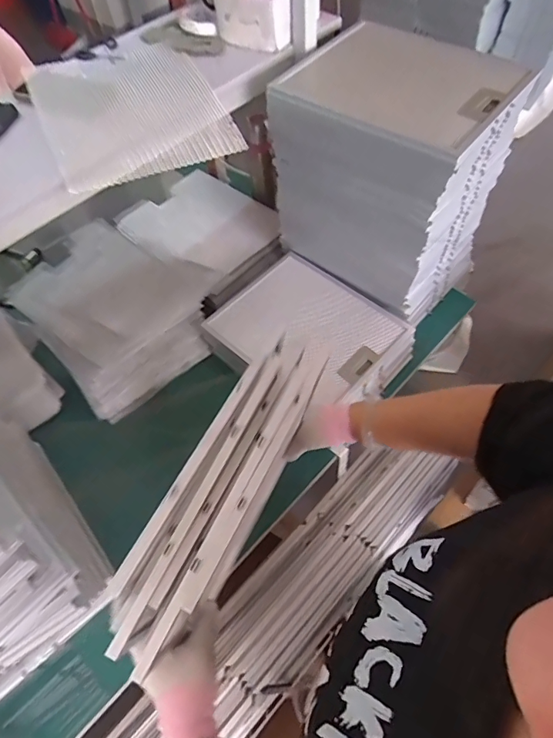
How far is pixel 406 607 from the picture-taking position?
315mm

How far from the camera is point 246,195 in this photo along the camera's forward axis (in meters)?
1.191

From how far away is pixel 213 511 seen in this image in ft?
1.301

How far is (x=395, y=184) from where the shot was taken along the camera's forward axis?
0.727 metres

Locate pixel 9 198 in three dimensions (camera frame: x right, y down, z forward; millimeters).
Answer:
(-380, -243, 649)

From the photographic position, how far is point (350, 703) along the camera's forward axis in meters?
0.292

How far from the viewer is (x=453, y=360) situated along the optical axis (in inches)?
67.87

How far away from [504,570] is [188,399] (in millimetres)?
817

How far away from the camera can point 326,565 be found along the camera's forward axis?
0.902m

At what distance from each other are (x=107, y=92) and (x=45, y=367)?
0.579m

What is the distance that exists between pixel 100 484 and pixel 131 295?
414 mm

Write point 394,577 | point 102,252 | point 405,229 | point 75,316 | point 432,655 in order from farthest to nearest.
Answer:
1. point 102,252
2. point 75,316
3. point 405,229
4. point 394,577
5. point 432,655

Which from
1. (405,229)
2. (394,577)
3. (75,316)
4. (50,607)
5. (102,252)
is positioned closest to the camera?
(394,577)

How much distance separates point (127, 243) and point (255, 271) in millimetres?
317

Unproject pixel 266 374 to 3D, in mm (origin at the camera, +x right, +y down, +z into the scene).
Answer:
(-10, 6, 454)

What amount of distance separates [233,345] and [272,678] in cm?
62.2

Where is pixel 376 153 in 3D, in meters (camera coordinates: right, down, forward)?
(0.155, -0.334, 0.706)

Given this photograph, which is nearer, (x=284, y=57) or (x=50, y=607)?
(x=50, y=607)

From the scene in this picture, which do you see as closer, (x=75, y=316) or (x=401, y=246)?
(x=401, y=246)

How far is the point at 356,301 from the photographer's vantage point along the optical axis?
0.956 m

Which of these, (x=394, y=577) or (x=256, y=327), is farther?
(x=256, y=327)

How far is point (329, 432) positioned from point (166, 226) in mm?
812

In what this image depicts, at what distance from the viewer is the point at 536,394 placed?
400 millimetres
